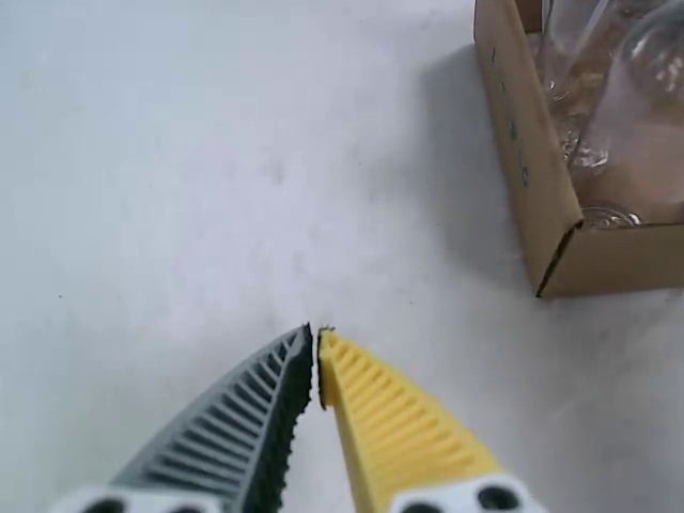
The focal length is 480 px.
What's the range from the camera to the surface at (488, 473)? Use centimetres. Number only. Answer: 8.7
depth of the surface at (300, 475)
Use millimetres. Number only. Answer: 180
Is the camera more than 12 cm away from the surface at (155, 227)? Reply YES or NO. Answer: YES.
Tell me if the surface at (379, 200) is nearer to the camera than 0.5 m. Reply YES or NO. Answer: YES.
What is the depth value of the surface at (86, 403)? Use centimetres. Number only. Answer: 20.8
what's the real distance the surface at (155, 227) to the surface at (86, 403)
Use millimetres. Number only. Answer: 90
